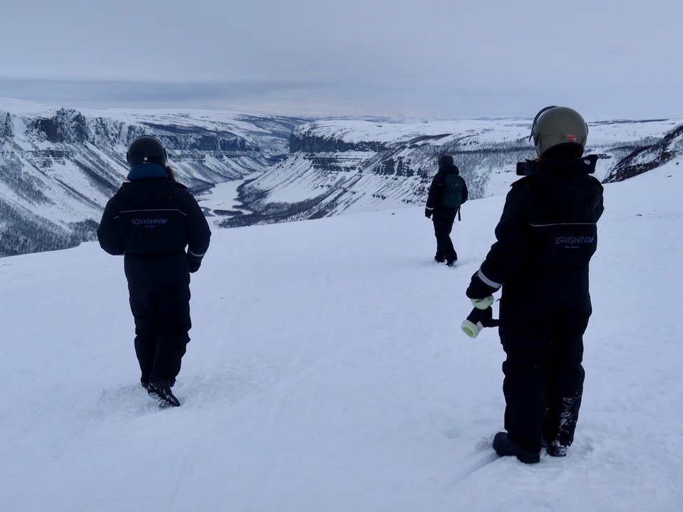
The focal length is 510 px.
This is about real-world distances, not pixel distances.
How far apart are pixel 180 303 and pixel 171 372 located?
78 cm

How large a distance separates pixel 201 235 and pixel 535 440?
147 inches

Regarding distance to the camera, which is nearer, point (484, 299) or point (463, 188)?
point (484, 299)

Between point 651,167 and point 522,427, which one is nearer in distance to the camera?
point 522,427

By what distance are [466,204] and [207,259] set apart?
12832 millimetres

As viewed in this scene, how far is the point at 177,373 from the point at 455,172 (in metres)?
7.81

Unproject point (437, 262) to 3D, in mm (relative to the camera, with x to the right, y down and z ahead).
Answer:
(2299, 143, 12236)

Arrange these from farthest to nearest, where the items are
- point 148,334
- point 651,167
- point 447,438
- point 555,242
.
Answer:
point 651,167, point 148,334, point 447,438, point 555,242

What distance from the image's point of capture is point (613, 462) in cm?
398

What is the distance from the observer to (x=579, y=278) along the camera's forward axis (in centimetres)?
385

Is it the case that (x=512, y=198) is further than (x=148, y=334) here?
No

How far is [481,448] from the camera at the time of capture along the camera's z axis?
437 cm

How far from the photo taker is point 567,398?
3.99m

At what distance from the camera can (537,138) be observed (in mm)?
3959

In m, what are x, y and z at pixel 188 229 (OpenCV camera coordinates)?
(-1.64, -0.28, 5.38)

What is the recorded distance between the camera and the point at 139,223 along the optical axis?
5.17m

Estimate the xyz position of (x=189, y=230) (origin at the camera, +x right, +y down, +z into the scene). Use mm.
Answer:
(-1630, -277, 5372)

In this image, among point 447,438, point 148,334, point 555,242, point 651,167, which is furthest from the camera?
point 651,167

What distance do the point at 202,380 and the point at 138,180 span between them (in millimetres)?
2686

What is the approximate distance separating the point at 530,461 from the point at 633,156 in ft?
188

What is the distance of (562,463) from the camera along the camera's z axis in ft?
13.1

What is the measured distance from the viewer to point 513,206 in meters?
3.80

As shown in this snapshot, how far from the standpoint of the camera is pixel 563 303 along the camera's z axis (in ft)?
12.4
